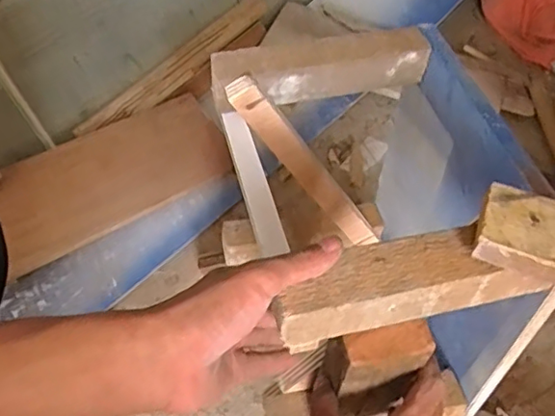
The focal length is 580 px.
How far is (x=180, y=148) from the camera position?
34.29 inches

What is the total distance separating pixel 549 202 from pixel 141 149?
0.614 meters

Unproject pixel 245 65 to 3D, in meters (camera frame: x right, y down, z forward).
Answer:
(-0.028, -0.125, 0.512)

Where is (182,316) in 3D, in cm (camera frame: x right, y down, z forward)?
(-5.1, 5.9, 31.4)

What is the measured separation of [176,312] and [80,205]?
508 millimetres

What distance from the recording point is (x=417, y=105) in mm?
591

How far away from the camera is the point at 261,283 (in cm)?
32.9

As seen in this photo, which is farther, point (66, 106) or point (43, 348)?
point (66, 106)

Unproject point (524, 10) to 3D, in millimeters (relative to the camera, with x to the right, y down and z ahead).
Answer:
(491, -394, 1154)

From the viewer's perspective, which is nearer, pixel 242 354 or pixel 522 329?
pixel 242 354

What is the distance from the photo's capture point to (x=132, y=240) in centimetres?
77.6

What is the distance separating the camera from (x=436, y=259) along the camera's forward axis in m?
0.374

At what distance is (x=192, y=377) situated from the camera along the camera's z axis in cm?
31.7

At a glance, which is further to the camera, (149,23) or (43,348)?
(149,23)

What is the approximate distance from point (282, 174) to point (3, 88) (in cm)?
41.4

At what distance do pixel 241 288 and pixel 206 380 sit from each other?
57 mm

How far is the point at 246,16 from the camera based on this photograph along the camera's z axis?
3.342 feet

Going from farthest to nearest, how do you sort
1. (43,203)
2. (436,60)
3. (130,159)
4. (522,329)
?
1. (130,159)
2. (43,203)
3. (436,60)
4. (522,329)

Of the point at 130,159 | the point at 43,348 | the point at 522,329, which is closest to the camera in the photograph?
the point at 43,348

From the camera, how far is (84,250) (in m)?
0.754

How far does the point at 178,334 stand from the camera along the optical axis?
1.019 ft

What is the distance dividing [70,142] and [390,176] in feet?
1.511

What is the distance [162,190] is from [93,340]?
538 mm
